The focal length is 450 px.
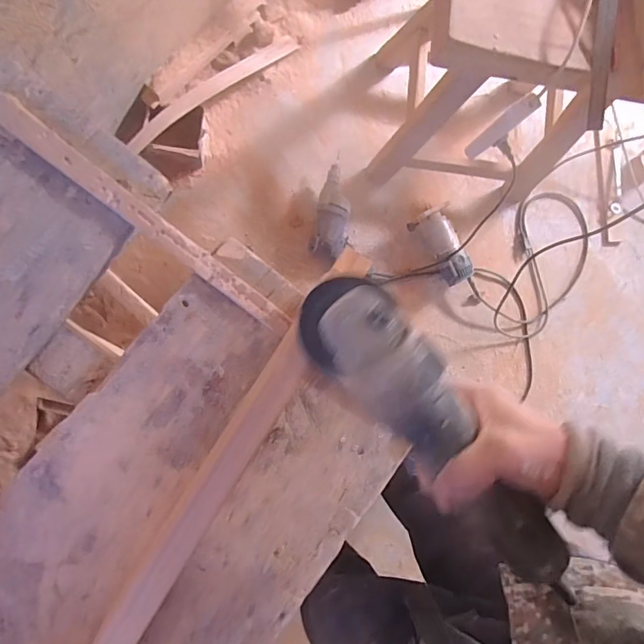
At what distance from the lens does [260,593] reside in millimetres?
460

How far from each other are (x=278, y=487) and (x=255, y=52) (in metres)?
1.083

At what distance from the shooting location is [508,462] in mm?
295

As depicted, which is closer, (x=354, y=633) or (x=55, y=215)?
(x=55, y=215)

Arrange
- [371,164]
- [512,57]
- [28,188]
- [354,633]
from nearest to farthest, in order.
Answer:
[28,188] < [354,633] < [512,57] < [371,164]

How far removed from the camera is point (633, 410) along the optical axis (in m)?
1.280

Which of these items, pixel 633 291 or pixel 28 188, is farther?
pixel 633 291

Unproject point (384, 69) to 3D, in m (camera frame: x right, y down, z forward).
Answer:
(0.170, -0.686, 1.210)

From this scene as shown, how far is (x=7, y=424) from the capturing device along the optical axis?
108.4 centimetres

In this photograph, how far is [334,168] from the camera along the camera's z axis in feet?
3.746

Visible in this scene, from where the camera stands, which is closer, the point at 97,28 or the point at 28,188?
the point at 28,188

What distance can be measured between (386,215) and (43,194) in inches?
35.75

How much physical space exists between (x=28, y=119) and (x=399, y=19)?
112.4 centimetres

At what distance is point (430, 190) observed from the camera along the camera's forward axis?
4.044ft

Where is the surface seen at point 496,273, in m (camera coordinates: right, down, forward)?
(0.482, -0.133, 1.228)

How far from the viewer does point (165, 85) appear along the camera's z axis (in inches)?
39.85

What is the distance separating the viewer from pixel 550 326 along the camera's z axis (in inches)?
50.48

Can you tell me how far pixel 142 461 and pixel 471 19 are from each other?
82.1 cm

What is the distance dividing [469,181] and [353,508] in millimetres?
1057

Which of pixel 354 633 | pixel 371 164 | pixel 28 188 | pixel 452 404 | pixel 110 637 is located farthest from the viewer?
pixel 371 164

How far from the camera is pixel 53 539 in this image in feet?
1.420

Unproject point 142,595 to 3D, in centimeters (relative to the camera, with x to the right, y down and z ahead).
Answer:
(-15.3, 23.3, 38.0)

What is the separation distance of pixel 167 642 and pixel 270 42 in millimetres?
1232
